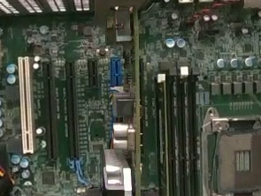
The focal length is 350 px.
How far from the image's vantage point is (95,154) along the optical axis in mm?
320

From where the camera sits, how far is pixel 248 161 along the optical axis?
335mm

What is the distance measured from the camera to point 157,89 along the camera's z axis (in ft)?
1.050

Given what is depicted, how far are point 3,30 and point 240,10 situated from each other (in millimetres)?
216

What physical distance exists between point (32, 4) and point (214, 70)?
0.172m

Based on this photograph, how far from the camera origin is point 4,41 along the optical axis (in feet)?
1.004

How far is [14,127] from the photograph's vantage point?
1.013 ft

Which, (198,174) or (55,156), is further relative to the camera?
(198,174)

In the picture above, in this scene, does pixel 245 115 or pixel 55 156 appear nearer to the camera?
pixel 55 156

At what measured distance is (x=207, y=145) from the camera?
1.080 ft

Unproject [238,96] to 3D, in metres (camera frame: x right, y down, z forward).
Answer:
(0.099, -0.001, 0.331)

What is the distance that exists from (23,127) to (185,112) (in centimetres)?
14.6

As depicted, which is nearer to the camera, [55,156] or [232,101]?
[55,156]

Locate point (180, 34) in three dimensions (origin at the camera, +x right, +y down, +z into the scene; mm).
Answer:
(45, -59, 322)

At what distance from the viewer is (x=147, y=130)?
0.323 m

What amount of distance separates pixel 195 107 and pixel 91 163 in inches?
4.22

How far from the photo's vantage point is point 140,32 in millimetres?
319

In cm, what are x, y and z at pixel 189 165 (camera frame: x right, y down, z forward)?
(5.4, 6.2, 32.8)

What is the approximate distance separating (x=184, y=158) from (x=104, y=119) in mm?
82

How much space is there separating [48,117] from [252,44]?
19.9 cm

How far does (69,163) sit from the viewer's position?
1.027 feet
